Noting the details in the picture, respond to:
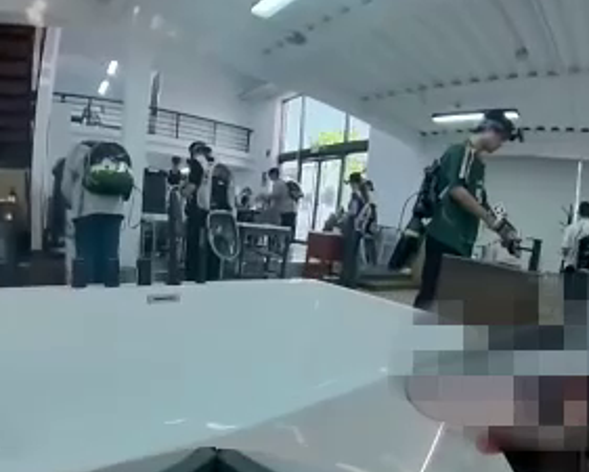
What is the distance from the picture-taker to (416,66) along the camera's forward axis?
3.79 metres

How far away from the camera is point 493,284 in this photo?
1.56 m

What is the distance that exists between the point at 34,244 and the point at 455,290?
3.52 m

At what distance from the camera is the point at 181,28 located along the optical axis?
3079 millimetres

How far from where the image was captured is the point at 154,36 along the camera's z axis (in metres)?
2.93

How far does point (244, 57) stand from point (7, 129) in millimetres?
3047

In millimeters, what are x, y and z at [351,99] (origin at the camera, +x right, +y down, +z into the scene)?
(891, -2053, 4843)

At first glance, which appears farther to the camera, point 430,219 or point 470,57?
point 470,57

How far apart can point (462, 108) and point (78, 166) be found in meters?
4.96

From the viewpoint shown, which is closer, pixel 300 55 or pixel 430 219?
pixel 430 219

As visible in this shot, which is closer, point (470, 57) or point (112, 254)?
point (112, 254)

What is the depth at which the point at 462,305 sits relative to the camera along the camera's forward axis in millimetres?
1669

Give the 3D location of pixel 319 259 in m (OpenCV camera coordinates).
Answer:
(0.371, 0.330, 4.693)

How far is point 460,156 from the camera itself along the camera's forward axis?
1978 mm

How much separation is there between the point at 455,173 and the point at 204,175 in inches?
77.28

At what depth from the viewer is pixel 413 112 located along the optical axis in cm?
510.7

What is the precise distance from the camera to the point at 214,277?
9.838 ft

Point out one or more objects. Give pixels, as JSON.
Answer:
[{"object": "tub", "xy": [70, 366]}]
